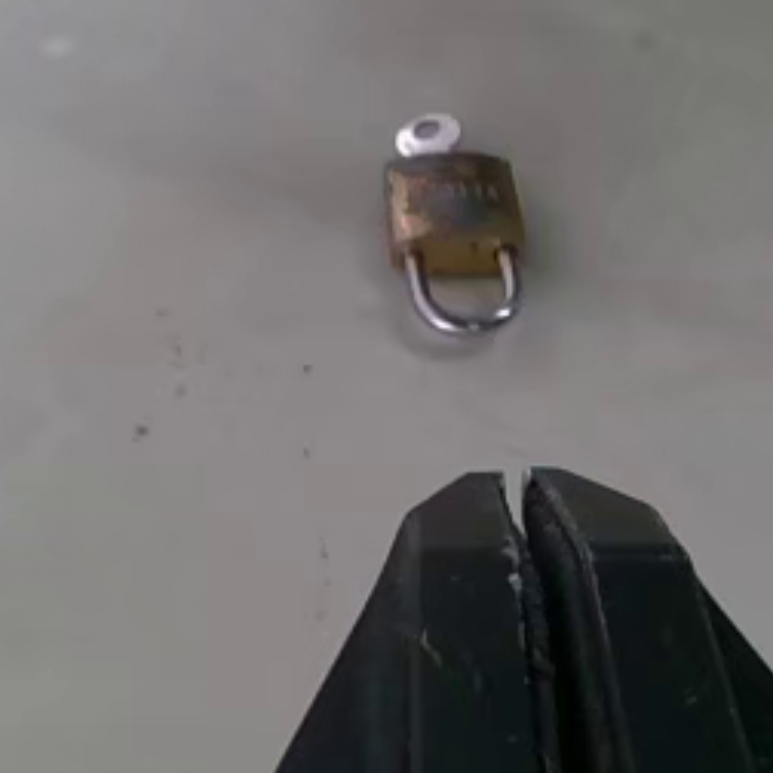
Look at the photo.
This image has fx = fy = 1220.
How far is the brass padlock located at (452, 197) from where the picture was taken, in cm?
21.7 centimetres

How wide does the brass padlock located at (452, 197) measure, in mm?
23 millimetres

